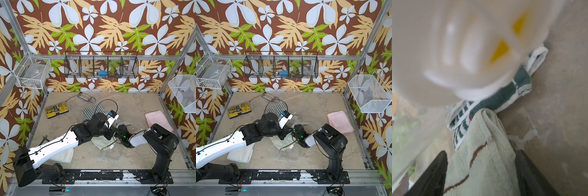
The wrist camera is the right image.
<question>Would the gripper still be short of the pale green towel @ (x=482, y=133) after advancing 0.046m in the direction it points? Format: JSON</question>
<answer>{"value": false}</answer>
